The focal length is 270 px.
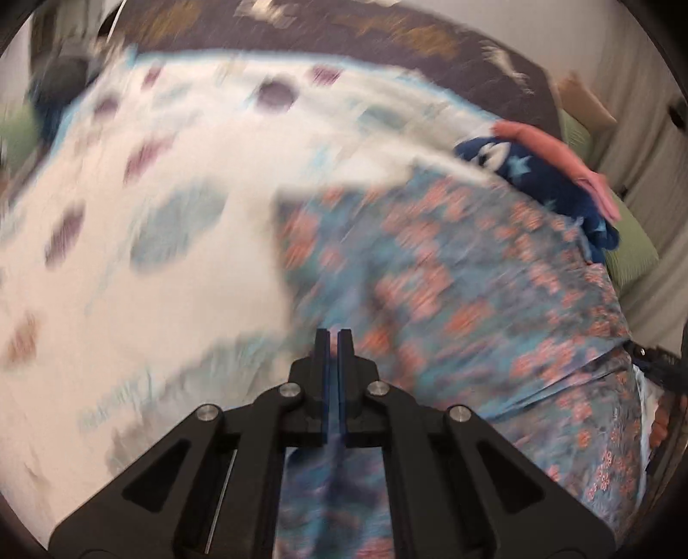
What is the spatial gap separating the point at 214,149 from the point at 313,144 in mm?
125

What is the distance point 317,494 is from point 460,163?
1.434ft

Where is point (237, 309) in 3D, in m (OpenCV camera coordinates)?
(-0.056, 0.022, 0.147)

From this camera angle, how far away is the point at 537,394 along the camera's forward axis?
0.117 meters

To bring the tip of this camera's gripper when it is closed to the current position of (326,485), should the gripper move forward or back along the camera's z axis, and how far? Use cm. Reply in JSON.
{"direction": "back", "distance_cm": 4.6}

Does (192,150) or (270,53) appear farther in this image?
(270,53)

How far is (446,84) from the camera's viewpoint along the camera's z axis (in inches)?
25.19

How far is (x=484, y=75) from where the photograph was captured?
653mm

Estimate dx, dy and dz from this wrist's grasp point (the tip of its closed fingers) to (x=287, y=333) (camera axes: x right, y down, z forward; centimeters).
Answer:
(-2.4, -0.1, 1.0)

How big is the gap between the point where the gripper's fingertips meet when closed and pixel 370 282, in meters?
0.046

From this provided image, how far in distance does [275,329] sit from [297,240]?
55mm

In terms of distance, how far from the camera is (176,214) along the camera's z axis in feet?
0.692

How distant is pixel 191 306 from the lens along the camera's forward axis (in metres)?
0.147

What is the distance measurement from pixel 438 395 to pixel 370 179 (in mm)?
209

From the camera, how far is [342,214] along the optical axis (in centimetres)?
18.9

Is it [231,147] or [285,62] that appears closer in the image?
[231,147]

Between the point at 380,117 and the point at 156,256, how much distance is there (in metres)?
0.552

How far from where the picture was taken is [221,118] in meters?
0.456

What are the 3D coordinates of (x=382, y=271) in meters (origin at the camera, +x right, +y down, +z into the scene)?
(0.031, 0.000, 0.168)

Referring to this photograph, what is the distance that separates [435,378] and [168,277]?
185mm

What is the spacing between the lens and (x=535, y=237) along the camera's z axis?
0.244 m

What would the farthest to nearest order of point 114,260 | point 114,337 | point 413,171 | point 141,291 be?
point 413,171 → point 114,260 → point 141,291 → point 114,337

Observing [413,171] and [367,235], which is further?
[413,171]

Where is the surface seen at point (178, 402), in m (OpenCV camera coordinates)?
(-0.081, 0.068, 0.108)

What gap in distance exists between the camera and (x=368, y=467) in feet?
0.306

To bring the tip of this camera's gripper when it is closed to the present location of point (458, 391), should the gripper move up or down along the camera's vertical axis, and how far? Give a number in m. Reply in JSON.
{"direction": "down", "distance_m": 0.032}

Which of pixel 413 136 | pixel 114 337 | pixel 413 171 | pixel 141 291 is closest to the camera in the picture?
pixel 114 337
